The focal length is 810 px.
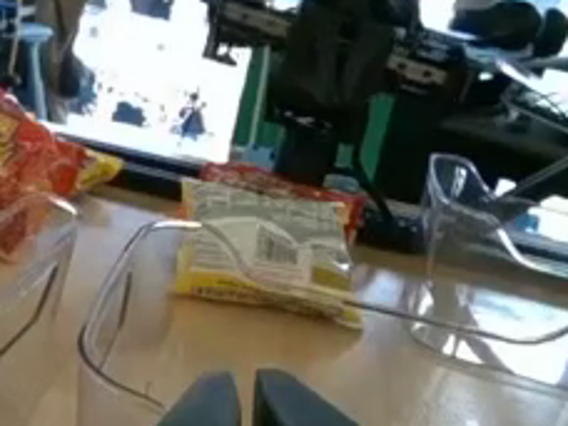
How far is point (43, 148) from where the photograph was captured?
677 millimetres

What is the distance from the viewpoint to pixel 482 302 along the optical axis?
701 millimetres

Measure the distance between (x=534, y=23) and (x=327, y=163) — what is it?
71.7 centimetres

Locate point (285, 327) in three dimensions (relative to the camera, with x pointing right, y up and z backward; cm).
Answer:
(-0.1, -7.9, -55.6)

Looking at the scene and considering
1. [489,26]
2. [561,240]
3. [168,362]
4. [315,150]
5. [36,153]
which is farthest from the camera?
[489,26]

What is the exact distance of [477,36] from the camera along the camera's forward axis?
1.338 m

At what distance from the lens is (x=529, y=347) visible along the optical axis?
2.069 ft

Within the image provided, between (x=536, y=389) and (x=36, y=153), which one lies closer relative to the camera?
(x=536, y=389)

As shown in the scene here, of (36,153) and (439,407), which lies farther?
(36,153)

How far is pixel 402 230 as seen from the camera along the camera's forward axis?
30.37 inches

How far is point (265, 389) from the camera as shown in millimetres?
96

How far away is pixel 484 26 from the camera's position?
134.3 centimetres

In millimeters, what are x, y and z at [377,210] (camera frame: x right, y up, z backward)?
(84, 1, -783)

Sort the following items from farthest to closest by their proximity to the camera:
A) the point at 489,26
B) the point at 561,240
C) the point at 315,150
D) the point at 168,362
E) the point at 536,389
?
the point at 489,26 → the point at 561,240 → the point at 315,150 → the point at 536,389 → the point at 168,362

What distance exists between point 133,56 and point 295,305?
3.066 m

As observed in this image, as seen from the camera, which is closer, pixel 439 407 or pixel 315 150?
pixel 439 407

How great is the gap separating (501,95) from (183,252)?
793 mm

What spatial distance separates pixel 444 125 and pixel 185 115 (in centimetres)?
246.6

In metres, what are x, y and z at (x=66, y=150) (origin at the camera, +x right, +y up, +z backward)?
(-0.192, 0.055, -0.694)

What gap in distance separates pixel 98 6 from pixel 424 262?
2959mm

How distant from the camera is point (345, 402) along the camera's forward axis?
0.481 meters

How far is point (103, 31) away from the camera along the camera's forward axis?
3441mm

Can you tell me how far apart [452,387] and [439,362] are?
34 mm
